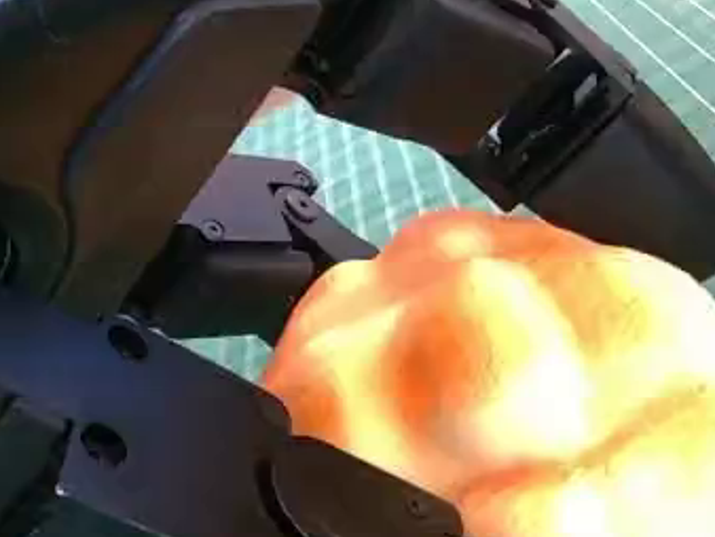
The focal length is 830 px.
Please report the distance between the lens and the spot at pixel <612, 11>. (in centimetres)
Around 31.0 cm.

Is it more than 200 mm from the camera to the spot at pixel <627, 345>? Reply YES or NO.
NO

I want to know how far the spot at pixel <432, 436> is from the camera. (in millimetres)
The depth is 104 mm.

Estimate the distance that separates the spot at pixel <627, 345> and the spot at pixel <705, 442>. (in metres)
I'd say 0.016 m.

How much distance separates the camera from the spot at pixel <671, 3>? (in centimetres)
29.3 cm or so.

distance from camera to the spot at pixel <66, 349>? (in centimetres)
Maybe 6.6 cm.

